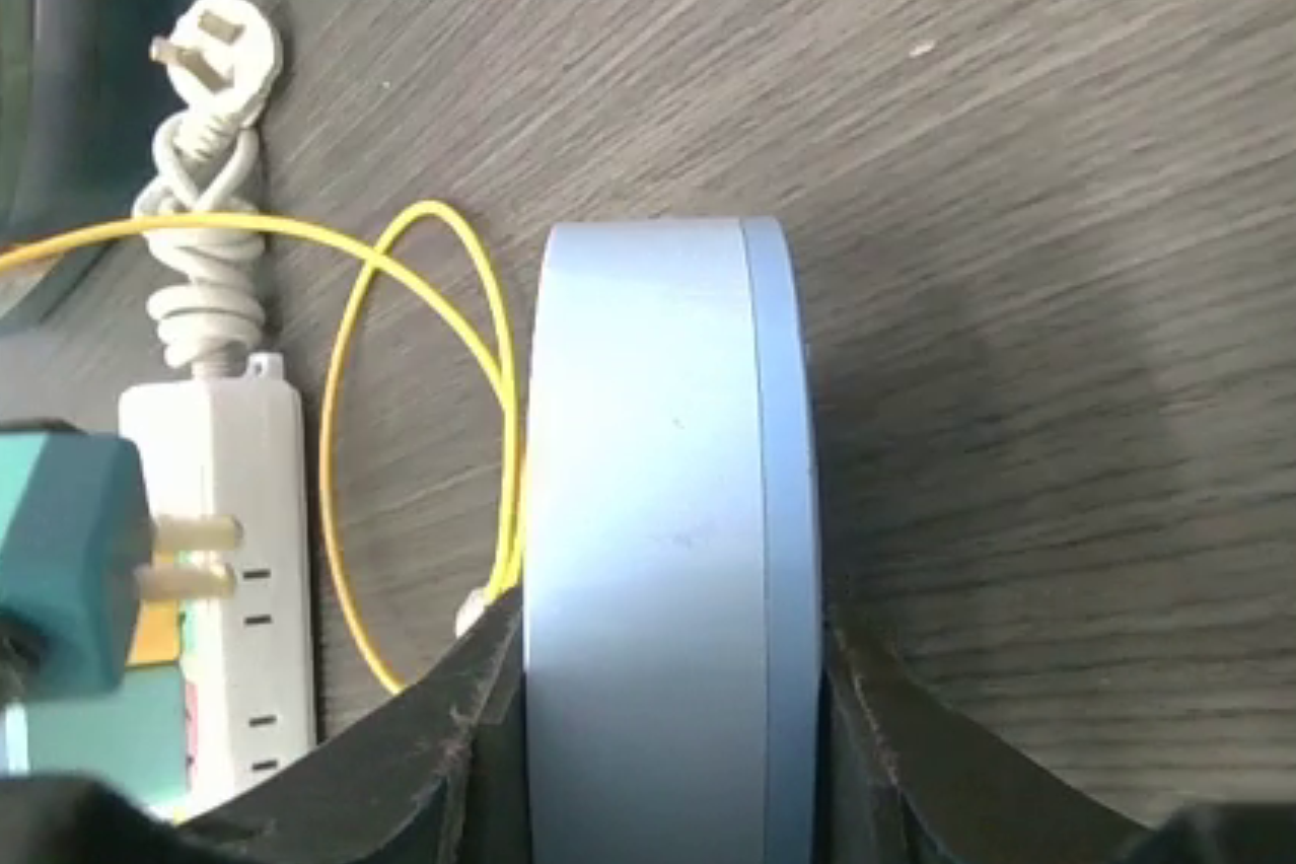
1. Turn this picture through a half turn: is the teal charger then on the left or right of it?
right
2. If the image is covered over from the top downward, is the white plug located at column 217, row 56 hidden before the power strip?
yes
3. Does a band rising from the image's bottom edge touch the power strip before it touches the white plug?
yes
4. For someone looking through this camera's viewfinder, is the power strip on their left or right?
left
